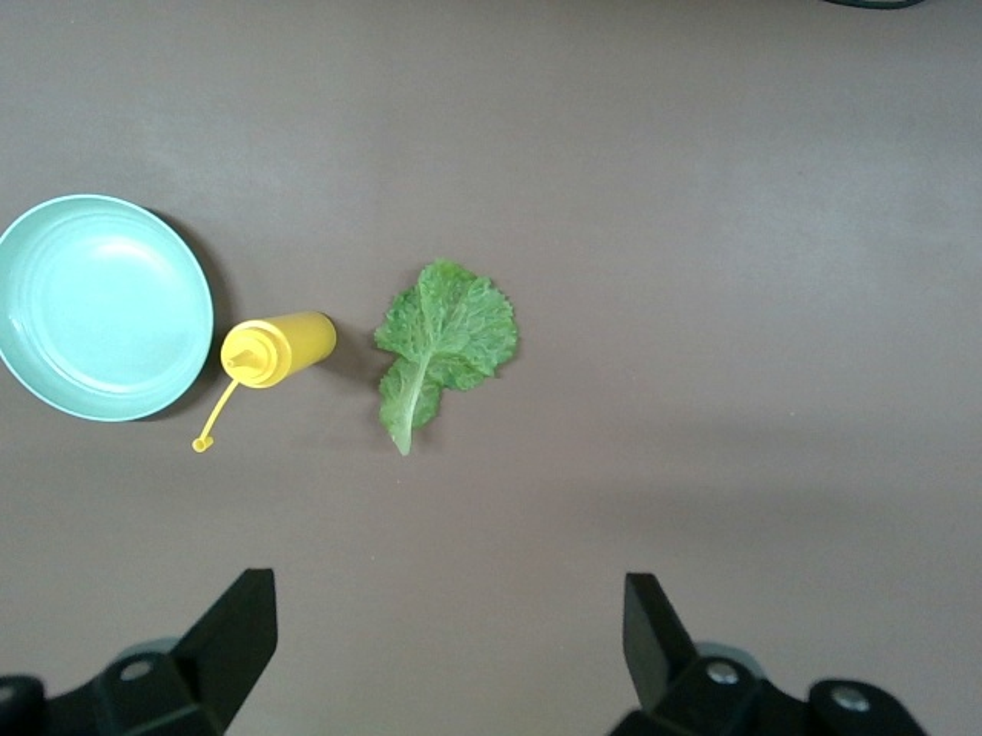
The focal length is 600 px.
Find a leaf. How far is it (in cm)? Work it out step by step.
Location: (448, 328)
Endpoints: (382, 398), (493, 287)
Size in the image = √((493 − 382)² + (398 − 287)²) = 157 px
Real size ≈ 14.0 cm
Depth = focal length × real size ÷ size in the image = 600 × 14.0 ÷ 157 = 53.5 cm
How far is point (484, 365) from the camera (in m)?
0.533
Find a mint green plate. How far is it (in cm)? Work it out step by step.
Location: (108, 313)
Endpoints: (106, 197), (106, 420)
Size in the image = 420 − 197 = 223 px
Real size ≈ 19.7 cm
Depth = focal length × real size ÷ size in the image = 600 × 19.7 ÷ 223 = 53.0 cm
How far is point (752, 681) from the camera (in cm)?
10.2
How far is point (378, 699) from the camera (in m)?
0.608
